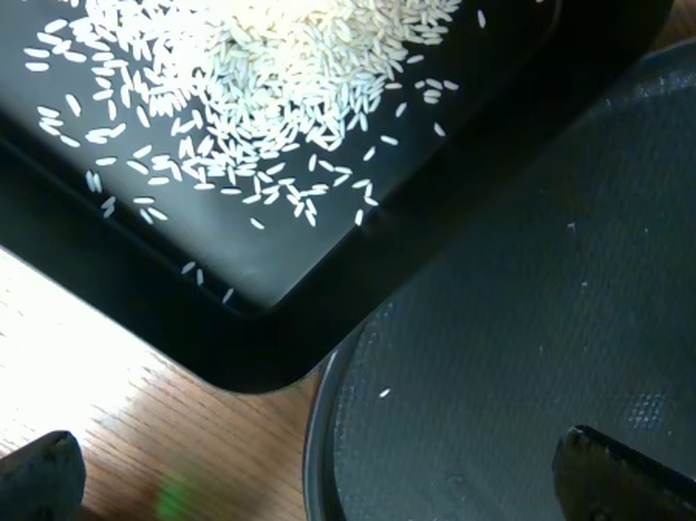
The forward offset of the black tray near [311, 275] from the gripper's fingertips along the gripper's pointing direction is 108 millimetres.
